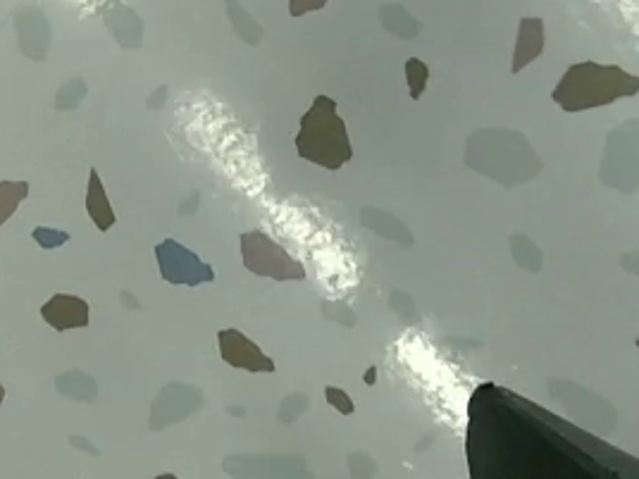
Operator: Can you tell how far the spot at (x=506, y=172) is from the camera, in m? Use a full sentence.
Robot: The spot at (x=506, y=172) lies at roughly 0.255 metres from the camera.
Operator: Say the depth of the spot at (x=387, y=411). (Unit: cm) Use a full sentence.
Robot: The spot at (x=387, y=411) appears at a camera distance of 27.7 centimetres.
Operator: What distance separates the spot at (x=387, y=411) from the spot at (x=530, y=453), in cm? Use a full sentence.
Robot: distance from the spot at (x=387, y=411) to the spot at (x=530, y=453) is roughly 15.1 centimetres
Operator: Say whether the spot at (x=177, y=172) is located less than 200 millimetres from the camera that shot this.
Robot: No.
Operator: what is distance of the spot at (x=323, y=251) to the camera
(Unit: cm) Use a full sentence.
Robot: From the lens, the spot at (x=323, y=251) is about 26.7 centimetres away.
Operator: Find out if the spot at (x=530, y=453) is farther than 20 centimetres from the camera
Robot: No.
